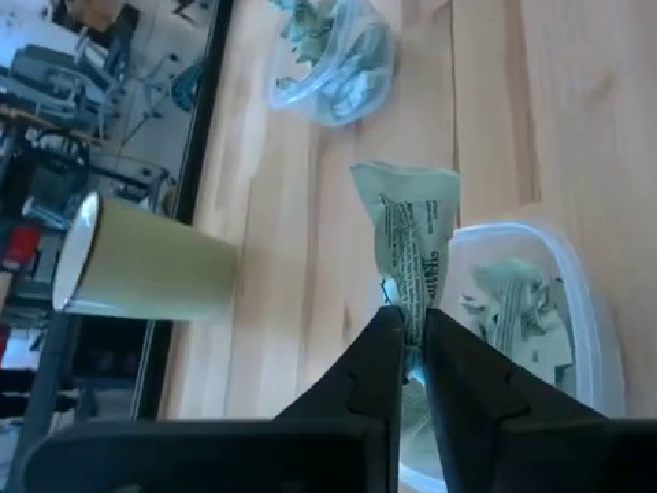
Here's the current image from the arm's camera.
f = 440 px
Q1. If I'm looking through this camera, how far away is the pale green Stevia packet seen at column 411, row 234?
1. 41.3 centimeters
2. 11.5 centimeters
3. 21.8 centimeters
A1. 2

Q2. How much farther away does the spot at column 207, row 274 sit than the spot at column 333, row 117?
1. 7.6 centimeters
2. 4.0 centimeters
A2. 1

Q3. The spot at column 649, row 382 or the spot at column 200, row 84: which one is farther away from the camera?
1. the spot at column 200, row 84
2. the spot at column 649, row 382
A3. 1

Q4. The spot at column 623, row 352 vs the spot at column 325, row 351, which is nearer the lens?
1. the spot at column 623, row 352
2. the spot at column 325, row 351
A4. 1

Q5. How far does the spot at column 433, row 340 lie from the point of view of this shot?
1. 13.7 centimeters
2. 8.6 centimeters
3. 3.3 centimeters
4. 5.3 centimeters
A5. 2

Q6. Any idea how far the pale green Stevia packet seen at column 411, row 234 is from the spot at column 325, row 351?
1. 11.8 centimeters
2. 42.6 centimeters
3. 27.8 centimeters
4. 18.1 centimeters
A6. 4

